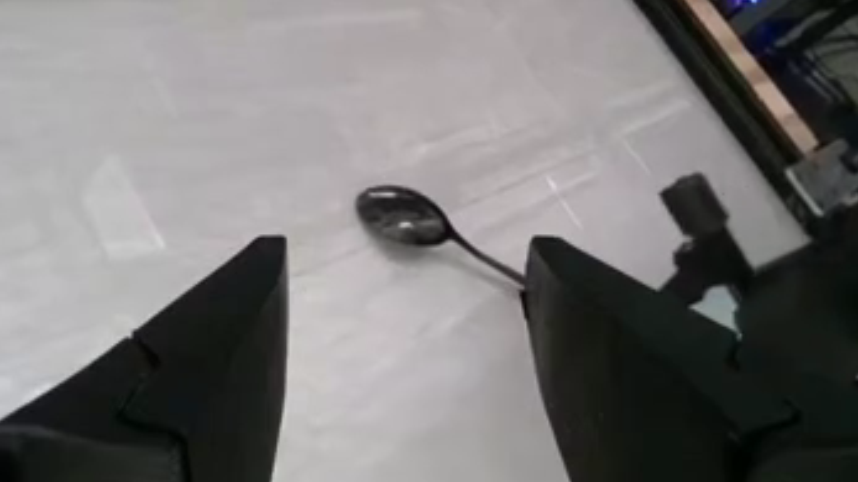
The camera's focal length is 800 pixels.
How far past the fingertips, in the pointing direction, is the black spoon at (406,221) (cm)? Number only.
31.3
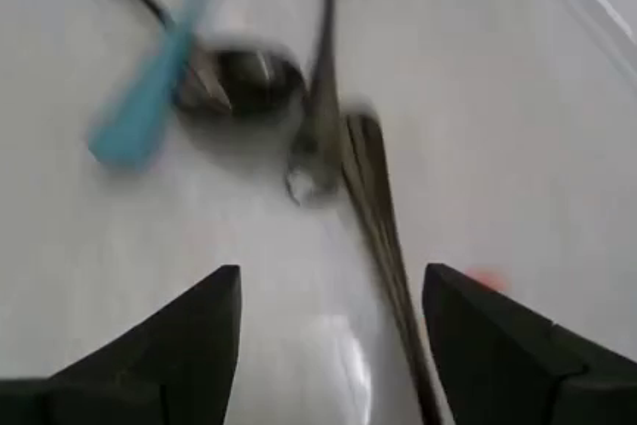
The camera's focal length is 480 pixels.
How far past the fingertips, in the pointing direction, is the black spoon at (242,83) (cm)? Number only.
6.4
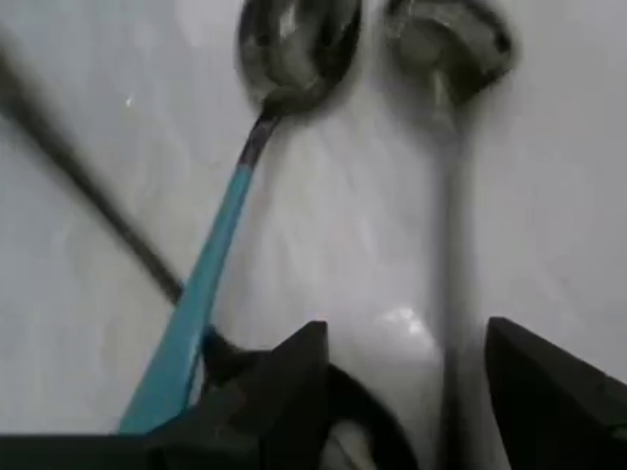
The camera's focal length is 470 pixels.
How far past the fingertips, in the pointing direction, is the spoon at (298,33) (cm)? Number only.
5.3
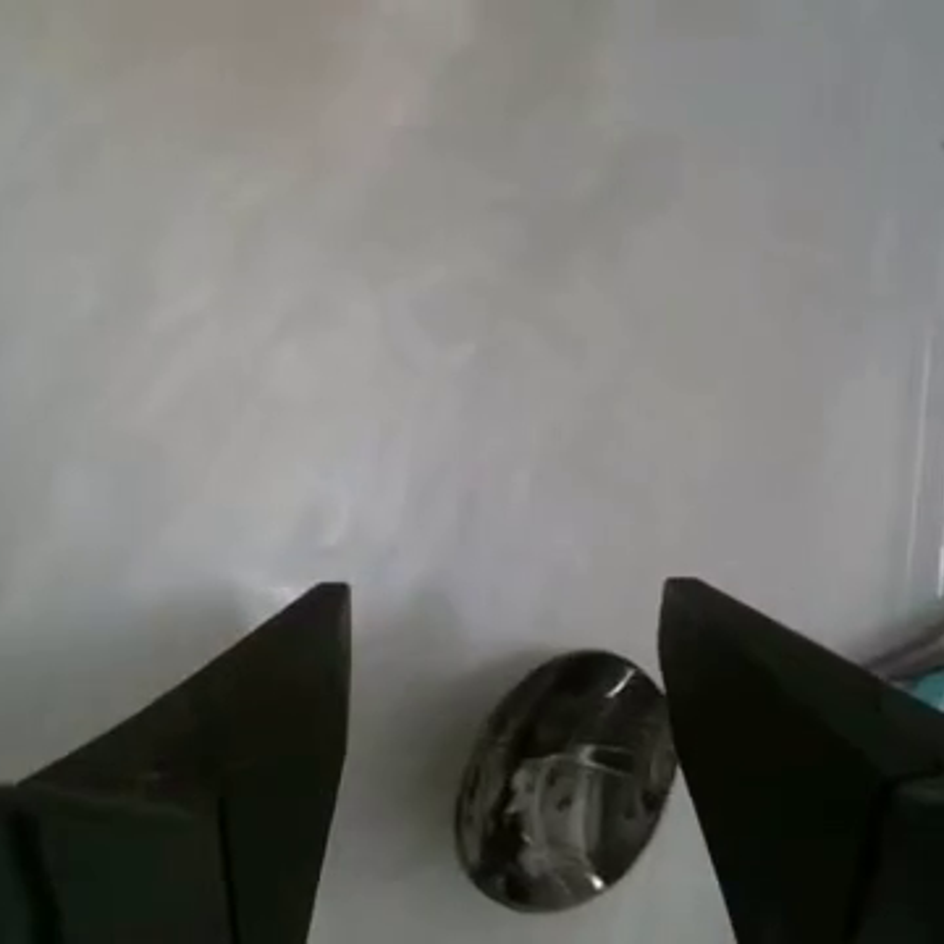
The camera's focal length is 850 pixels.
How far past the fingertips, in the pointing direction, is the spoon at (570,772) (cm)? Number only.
1.1
